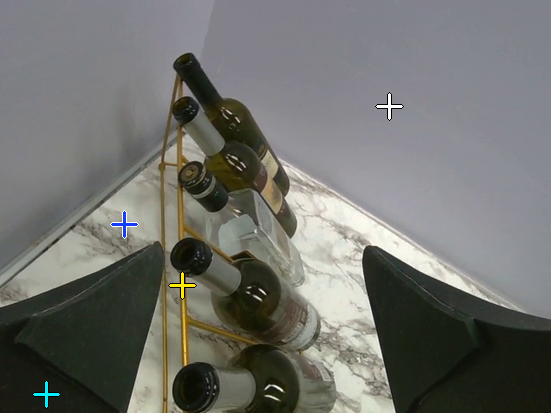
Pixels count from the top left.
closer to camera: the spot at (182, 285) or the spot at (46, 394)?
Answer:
spot at (46, 394)
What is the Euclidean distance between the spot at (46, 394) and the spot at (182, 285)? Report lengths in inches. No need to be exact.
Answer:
8
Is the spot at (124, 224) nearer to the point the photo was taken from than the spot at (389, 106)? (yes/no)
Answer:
Yes
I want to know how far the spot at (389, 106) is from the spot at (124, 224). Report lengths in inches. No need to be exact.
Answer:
19
